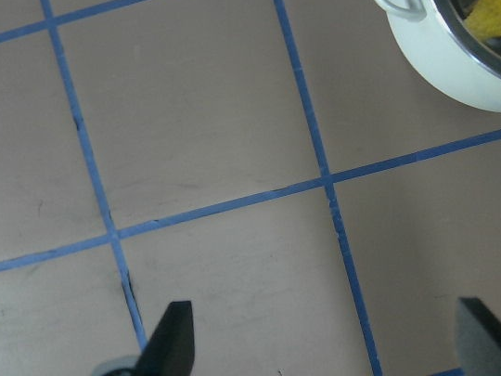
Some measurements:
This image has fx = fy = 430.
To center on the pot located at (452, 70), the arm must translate right.
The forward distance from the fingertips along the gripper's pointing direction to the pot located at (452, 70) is 21.1 centimetres.
